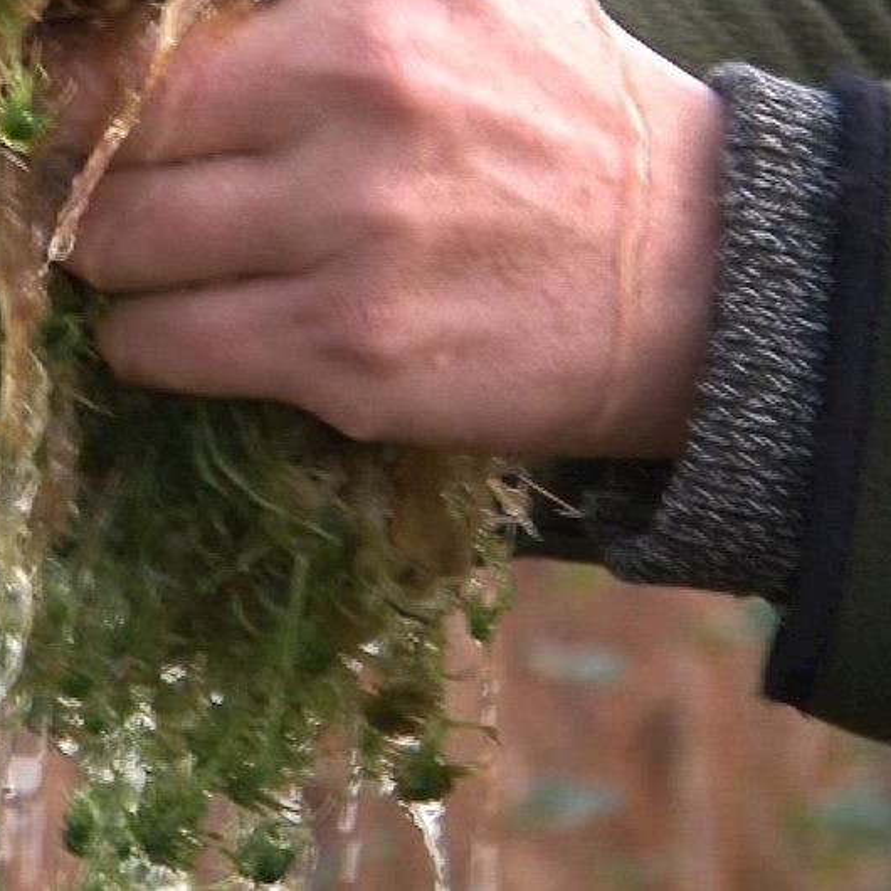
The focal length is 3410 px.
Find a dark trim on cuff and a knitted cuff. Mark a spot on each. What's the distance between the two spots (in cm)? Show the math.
Dark trim on cuff: at (838, 392), depth ≈ 54.7 cm
Knitted cuff: at (753, 355), depth ≈ 54.8 cm
Difference in the image plane ≈ 1.5 cm
Depth difference = 54.8 - 54.7 = 0.1 cm
Distance = √(difference in the image plane² + depth difference²) = √(1.5² + 0.1²) = 1.5 cm
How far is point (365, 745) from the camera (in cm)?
58.8
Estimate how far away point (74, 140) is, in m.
0.54
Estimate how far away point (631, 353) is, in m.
0.56
